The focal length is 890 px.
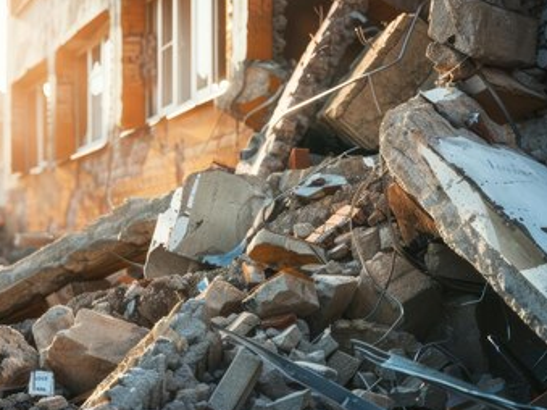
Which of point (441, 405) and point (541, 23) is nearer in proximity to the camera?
point (441, 405)

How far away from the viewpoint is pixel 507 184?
369 centimetres

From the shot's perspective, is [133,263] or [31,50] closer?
[133,263]

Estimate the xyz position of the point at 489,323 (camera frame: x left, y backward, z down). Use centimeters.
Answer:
(-94, -396, 52)

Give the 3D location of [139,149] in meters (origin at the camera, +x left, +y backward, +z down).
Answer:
(1.60, -10.58, -0.67)

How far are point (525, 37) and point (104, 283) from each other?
3237 millimetres

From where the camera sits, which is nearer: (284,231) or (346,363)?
(346,363)

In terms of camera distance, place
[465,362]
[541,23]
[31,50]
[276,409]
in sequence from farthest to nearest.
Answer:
[31,50] > [541,23] > [465,362] > [276,409]

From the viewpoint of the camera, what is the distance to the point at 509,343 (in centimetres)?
386

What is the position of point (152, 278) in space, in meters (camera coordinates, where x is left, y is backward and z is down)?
(0.74, -5.42, 0.45)

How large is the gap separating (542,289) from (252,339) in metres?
1.17

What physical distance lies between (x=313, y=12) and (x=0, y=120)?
3257 centimetres

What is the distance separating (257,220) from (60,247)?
4.96 ft

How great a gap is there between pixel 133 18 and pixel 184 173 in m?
2.64

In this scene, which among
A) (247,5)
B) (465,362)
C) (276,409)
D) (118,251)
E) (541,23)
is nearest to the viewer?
(276,409)

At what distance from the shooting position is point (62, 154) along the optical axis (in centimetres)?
1363

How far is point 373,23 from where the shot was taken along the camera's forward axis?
6.73m

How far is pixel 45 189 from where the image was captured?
14719 millimetres

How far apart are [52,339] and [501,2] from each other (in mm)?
2862

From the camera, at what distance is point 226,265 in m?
5.19

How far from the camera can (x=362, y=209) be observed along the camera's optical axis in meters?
4.67

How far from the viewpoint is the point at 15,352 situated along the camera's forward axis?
168 inches

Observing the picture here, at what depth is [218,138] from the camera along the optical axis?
8345 mm
